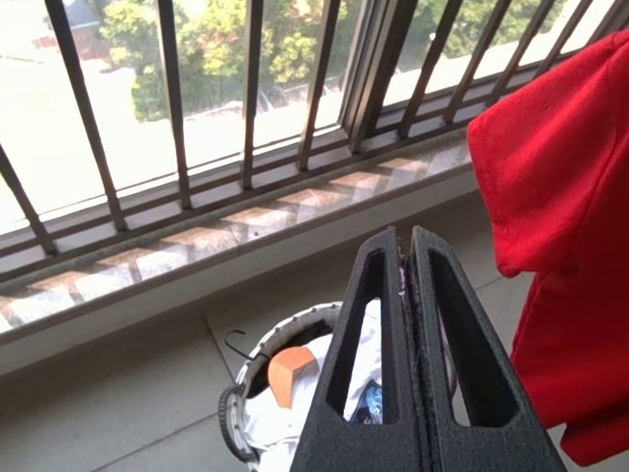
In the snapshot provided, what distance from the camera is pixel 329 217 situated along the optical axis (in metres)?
1.40

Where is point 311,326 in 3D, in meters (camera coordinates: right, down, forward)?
(-0.003, 0.190, 1.236)

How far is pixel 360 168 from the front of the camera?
1457mm

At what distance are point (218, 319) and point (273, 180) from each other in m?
0.38

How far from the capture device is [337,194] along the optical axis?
4.677 feet

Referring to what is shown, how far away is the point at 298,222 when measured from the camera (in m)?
1.37

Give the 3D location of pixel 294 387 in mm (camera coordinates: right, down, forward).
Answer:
(-36, 286, 1111)

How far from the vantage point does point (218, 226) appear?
4.430 feet

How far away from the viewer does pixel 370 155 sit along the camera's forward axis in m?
1.43

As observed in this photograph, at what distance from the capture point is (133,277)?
125.5 centimetres

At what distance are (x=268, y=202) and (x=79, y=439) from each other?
666 mm

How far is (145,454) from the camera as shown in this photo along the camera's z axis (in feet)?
4.24

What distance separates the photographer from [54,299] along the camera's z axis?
3.975 ft

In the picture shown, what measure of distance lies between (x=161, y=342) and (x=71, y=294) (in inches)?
11.07

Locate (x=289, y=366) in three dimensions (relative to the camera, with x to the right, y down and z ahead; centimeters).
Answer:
(-4.6, 24.9, 112.2)
